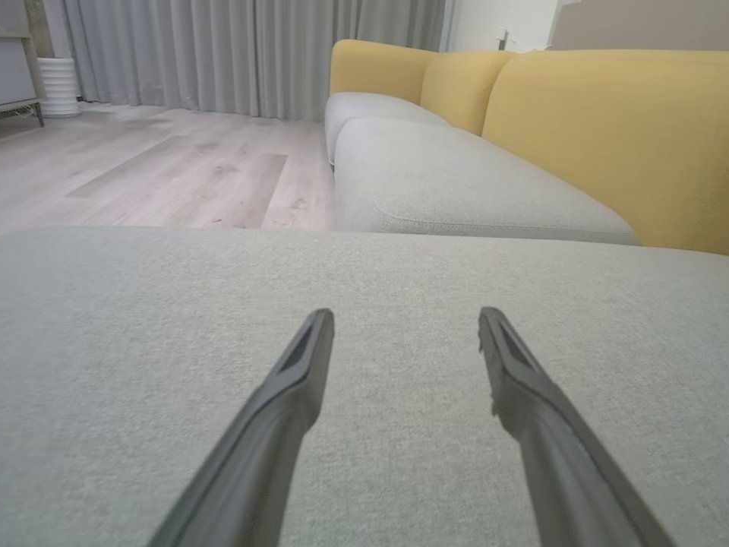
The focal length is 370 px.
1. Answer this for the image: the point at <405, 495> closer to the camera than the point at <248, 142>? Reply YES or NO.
YES
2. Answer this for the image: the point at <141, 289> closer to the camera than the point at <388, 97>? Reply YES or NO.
YES
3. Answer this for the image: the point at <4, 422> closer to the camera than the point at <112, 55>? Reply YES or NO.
YES
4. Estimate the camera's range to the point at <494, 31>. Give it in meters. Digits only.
2.18
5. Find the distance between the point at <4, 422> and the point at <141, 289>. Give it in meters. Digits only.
0.12
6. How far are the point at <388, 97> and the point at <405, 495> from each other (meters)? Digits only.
2.42
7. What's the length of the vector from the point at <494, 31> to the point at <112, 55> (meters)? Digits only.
3.03
